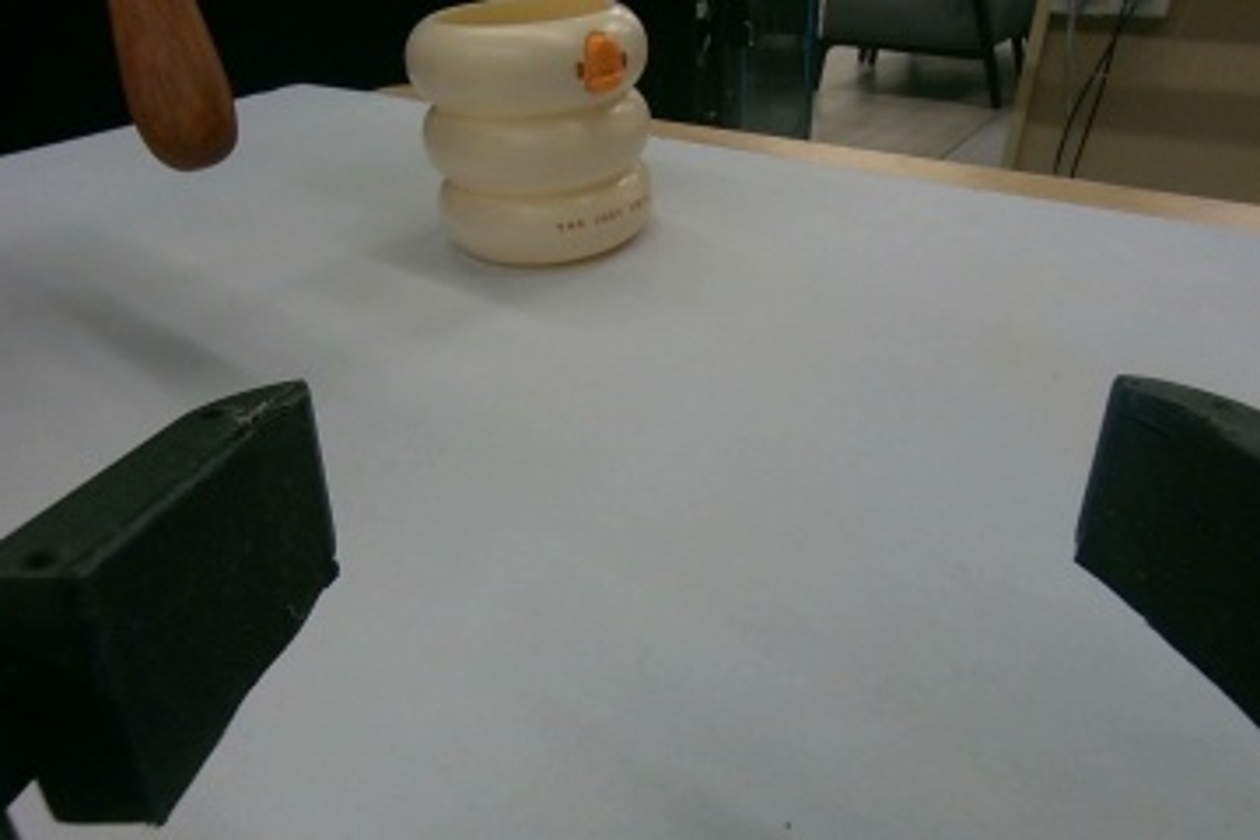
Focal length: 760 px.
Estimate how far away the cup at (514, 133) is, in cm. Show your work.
Real size ≈ 9.7 cm
Edges: (425, 133), (649, 133)
Size in pixels = 649 - 425 = 224 px
Depth = focal length × real size / size in pixels = 760 × 9.7 / 224 = 32.9 cm
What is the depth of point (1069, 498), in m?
0.210
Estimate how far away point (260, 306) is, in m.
0.330
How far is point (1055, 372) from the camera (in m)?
0.260
